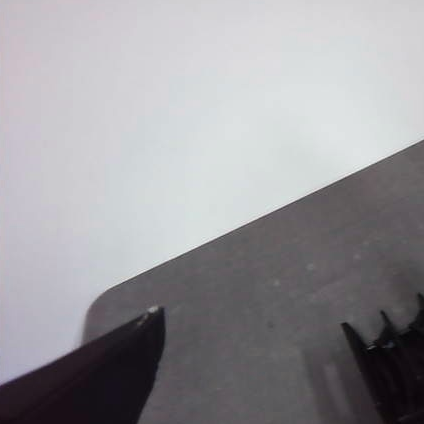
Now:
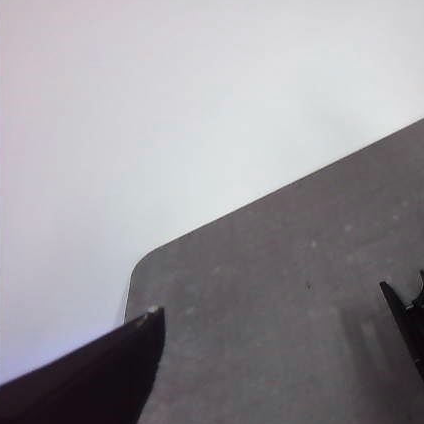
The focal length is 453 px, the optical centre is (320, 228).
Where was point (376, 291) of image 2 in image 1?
[338, 331]
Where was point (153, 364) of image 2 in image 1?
on the gripper
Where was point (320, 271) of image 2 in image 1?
[282, 311]
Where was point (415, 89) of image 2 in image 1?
[374, 132]
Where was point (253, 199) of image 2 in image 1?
[215, 237]
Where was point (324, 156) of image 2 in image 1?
[287, 195]
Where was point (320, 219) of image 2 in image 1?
[283, 258]
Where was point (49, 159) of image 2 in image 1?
[2, 197]
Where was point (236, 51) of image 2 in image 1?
[200, 93]
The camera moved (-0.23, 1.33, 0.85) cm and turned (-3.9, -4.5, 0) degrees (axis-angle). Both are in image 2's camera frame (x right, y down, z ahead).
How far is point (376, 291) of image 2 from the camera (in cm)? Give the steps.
Same point in image 1: (338, 331)
Lens distortion: small
Without the rotation = (338, 331) rotated by (3.9, 4.5, 0) degrees = (373, 300)
Disparity in y = 300 - 291 = 9 px, too small to triangulate
Depth ≈ 65.5 cm
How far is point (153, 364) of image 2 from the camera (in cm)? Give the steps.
Same point in image 1: it moves with the camera, so can't triangulate
Depth ≈ 12.1 cm
